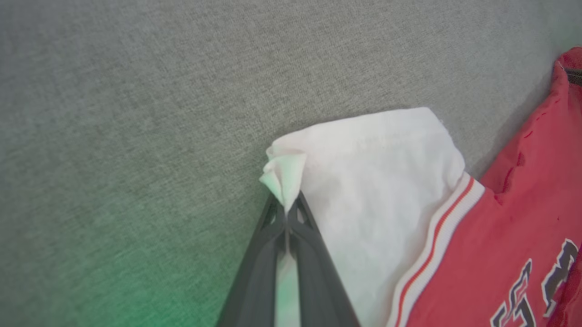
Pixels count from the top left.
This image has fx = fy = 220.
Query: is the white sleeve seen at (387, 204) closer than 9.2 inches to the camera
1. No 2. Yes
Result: 2
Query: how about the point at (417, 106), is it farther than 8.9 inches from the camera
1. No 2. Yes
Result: 1
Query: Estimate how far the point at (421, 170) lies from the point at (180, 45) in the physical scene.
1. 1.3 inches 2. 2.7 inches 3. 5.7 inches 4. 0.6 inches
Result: 3
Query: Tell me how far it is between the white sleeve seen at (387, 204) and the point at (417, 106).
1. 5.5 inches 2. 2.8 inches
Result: 2
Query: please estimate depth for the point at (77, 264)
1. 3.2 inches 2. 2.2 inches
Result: 1
